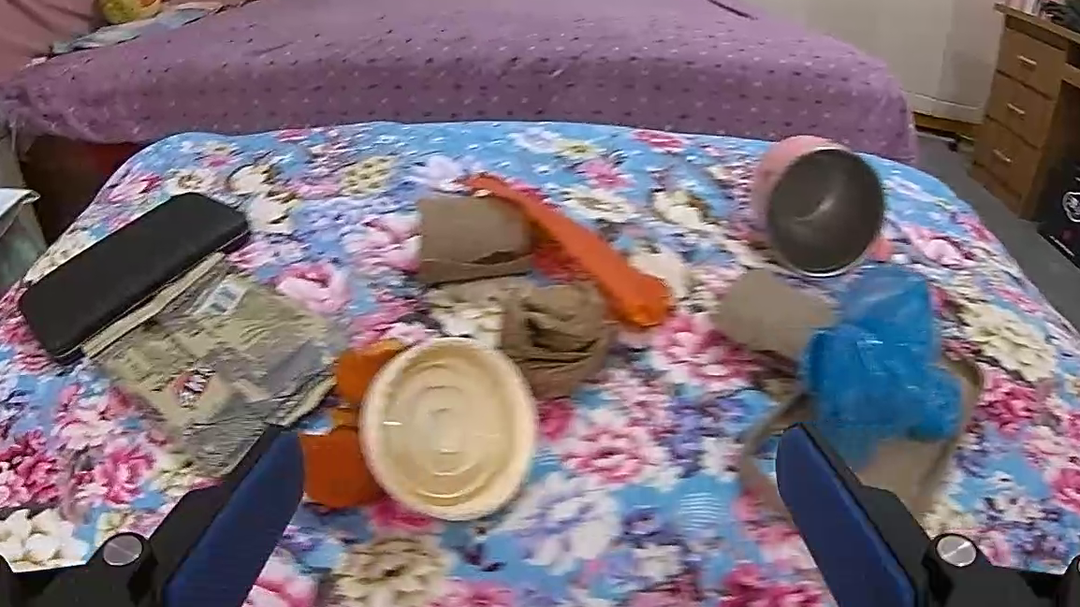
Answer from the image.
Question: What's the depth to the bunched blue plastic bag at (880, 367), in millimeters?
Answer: Approximately 174 mm.

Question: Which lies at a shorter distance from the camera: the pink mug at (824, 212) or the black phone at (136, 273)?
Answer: The black phone, I think.

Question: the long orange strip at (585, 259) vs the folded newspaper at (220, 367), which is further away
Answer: The farther one is the long orange strip.

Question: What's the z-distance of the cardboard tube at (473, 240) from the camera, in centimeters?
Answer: About 28.9 cm from the camera.

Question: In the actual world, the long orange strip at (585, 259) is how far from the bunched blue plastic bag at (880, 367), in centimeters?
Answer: ~14.1 cm

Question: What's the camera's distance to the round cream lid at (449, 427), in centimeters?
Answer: Somewhere near 19.3 cm.

